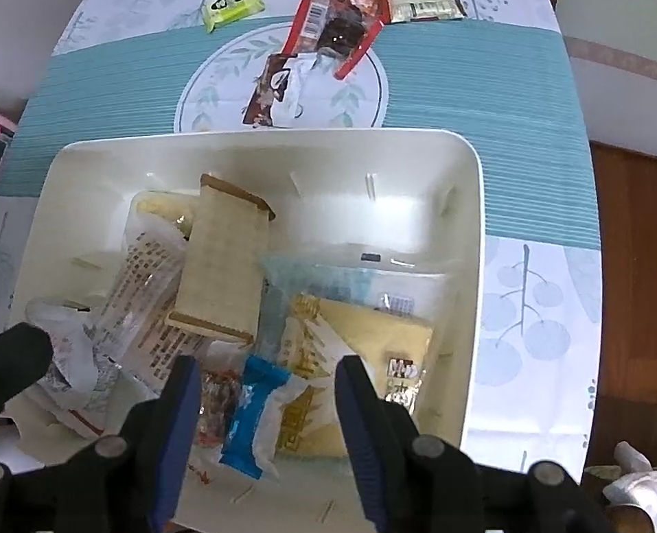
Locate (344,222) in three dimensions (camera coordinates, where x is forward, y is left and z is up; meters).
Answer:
(0.315, -0.013, 0.033)

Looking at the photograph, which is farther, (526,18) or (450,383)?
(526,18)

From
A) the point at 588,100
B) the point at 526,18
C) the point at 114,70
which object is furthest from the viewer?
the point at 588,100

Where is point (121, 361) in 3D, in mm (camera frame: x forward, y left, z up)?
(264, 143, -68)

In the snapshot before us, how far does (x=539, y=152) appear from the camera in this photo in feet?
1.01

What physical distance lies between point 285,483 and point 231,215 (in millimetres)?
197

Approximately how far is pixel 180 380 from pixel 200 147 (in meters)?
0.21

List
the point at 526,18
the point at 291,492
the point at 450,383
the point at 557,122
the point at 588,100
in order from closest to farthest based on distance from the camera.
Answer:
the point at 450,383, the point at 291,492, the point at 557,122, the point at 526,18, the point at 588,100

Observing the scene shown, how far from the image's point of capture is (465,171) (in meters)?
0.24

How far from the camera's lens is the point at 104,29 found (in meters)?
0.45

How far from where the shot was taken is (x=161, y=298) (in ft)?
0.84

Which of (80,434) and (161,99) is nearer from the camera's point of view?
(80,434)

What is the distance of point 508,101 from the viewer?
0.32 meters

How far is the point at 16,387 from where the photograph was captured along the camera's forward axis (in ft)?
0.29

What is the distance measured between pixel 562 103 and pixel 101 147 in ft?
1.29

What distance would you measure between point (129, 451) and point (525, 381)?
0.879 ft

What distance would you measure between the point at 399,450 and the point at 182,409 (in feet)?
0.17

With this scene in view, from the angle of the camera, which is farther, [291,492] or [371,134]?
[291,492]

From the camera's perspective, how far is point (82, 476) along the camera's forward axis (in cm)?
6.1

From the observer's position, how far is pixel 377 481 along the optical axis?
3.05 inches

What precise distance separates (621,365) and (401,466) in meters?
1.07

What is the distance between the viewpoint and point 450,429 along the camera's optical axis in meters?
0.21

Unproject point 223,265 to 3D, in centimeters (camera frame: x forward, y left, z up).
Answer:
(26.6, 6.8, 0.0)
